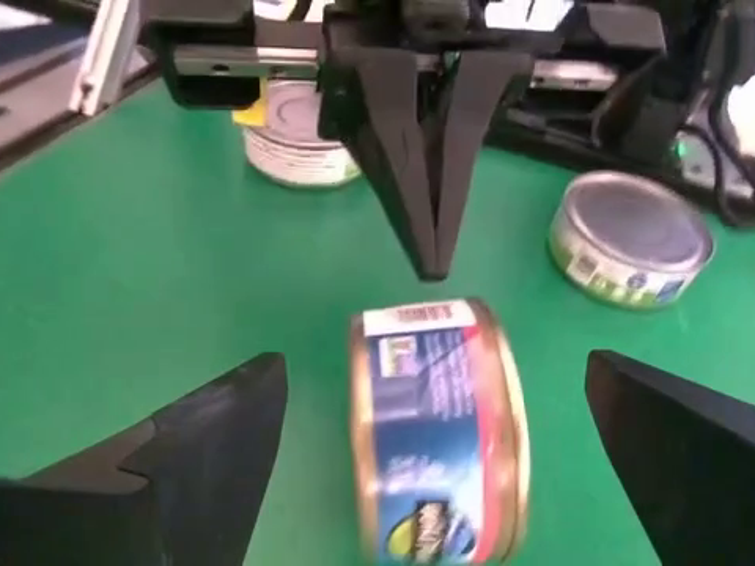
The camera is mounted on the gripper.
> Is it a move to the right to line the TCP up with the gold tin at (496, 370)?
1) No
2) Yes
2
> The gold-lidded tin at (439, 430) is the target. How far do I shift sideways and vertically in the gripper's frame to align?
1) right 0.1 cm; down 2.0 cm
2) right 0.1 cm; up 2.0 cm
1
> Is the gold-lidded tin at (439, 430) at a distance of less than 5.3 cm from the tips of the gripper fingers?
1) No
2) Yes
2
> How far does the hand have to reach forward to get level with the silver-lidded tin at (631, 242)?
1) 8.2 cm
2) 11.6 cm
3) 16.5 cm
3
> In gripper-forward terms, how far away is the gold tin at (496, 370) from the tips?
2.0 cm
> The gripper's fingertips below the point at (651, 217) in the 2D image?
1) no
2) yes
2
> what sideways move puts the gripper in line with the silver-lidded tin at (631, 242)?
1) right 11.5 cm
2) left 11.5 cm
1
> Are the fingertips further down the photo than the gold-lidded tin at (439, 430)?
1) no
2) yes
1
